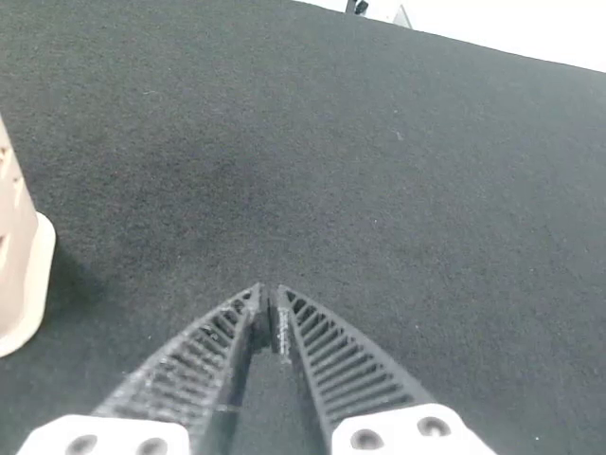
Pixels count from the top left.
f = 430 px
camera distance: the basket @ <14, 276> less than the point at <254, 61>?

yes

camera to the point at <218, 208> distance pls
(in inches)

about 8.7 in

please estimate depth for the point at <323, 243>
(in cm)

about 22.1 cm

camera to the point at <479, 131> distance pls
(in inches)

about 11.6 in

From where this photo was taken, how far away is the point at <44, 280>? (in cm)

about 17.9 cm

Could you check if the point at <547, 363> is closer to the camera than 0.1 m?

no

